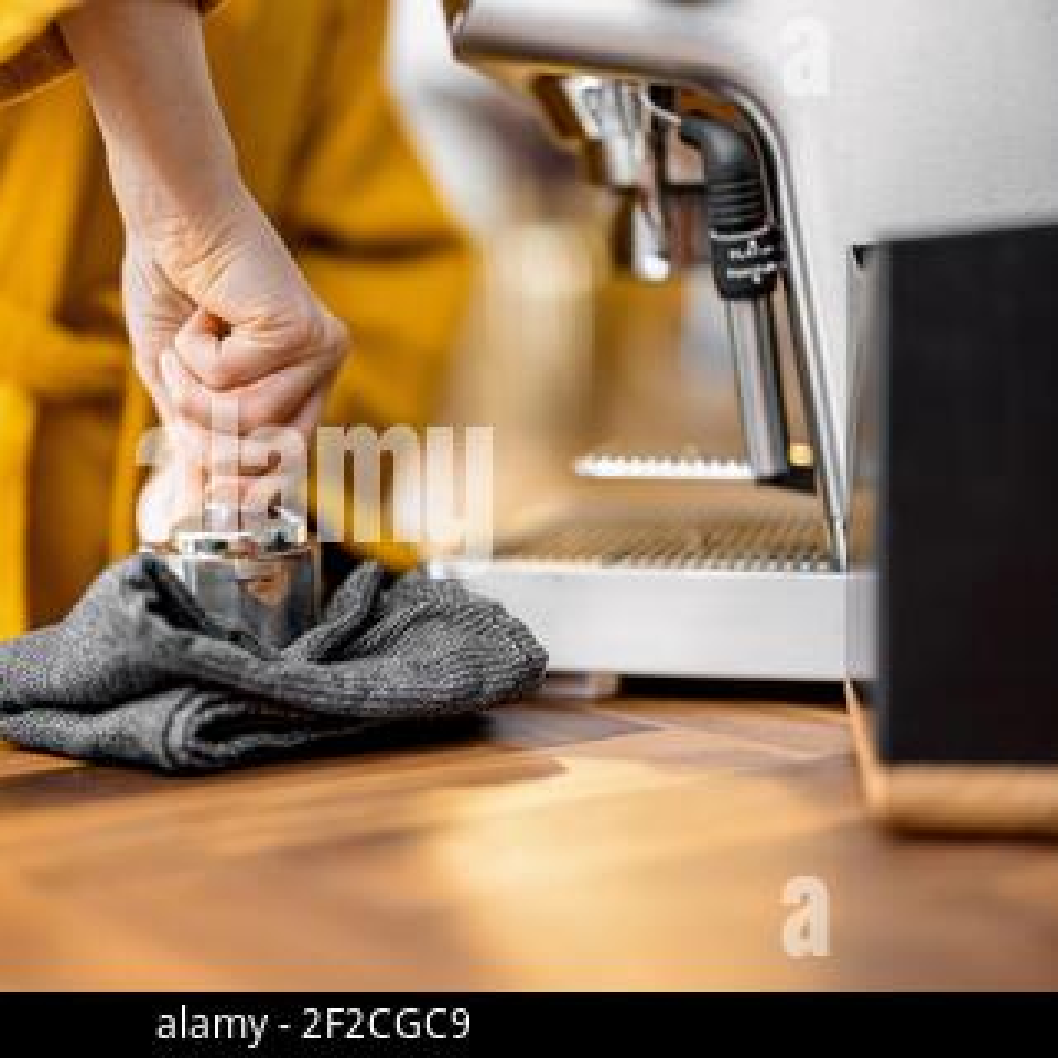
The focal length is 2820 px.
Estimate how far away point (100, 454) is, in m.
1.57
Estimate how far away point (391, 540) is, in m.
1.62
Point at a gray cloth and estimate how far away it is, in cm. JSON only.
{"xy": [243, 682], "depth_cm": 118.4}
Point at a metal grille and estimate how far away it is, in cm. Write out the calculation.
Location: (686, 543)
Edges: (500, 557), (824, 543)
Size in pixels = sqrt((824 - 500)**2 + (557 - 543)**2) = 324 px
True size ~ 17.1 cm
Depth = focal length * true size / size in pixels = 2820 * 17.1 / 324 = 148.8 cm
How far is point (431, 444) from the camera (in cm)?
167.9
